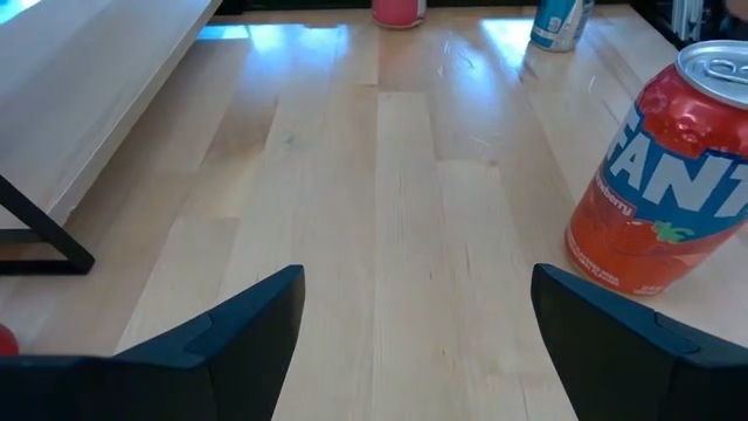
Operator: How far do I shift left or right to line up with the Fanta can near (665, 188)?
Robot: right 11.3 cm
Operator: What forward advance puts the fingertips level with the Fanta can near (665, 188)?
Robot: 5.8 cm
